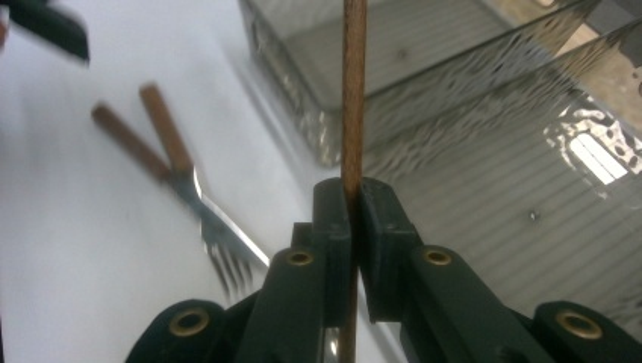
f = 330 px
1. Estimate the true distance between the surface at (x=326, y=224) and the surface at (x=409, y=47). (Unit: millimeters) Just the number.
294
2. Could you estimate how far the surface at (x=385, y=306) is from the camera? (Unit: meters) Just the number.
0.077
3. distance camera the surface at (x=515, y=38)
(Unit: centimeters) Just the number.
23.5
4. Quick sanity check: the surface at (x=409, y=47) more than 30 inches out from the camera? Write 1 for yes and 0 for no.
0
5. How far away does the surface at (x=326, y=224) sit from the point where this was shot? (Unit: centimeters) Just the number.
8.0
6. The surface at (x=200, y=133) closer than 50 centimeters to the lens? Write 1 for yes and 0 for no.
1
